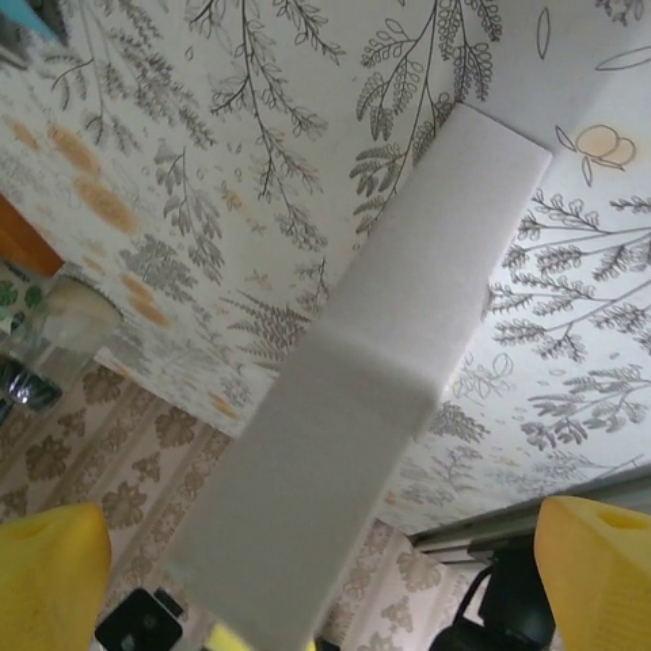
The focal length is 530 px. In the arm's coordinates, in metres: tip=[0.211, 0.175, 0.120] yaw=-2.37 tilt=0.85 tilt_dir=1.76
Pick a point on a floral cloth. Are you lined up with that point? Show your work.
Floral cloth: at (209, 155)
Going straight down, the gripper lands at: (358, 464)
Error right in the picture ≈ -0.112 m
Error up in the picture ≈ -0.060 m (measured parallel to the ground, though from here the point appears above the landing spot)
Picture right, in the arm's axes = (cos(yaw), sin(yaw)) = (cos(-2.37), sin(-2.37)) = (-0.717, -0.697)
Picture up, in the arm's axes = (-sin(yaw), cos(yaw)) = (0.697, -0.717)
Move = error right * picture right + error up * picture up = -0.112 * (-0.717, -0.697) + (-0.060) * (0.697, -0.717) = (0.038, 0.121) m
New position = tip + move = (0.211, 0.175) + (0.038, 0.121) = (0.249, 0.296) m
Length of the move = sqrt(0.038^2 + 0.121^2) = 0.127 m
Lined up (within 0.02 m)? 0.127 >= 0.02, so no
